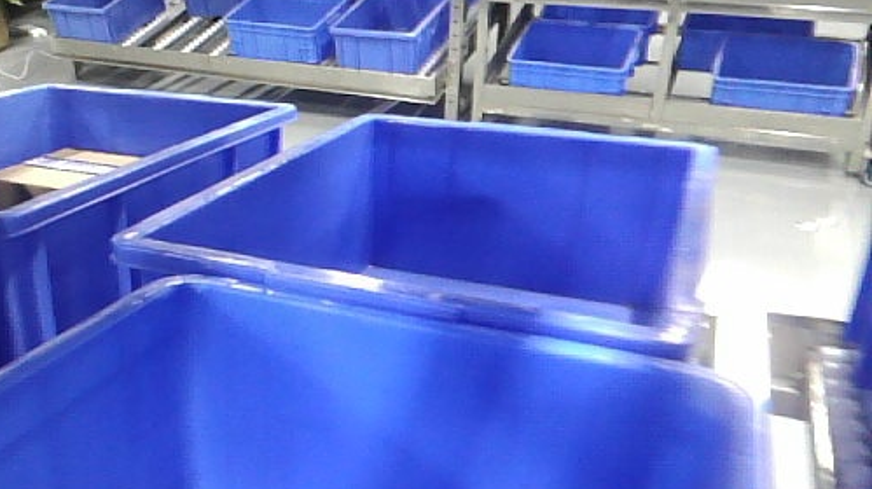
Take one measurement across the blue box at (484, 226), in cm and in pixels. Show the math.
True span ≈ 34.6 cm
Endpoints: (208, 192), (705, 254)
Span in the image = √((705 - 208)² + (254 - 192)²) = 501 px
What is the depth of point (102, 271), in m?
0.675
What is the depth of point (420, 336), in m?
0.455
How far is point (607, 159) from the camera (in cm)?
82.4
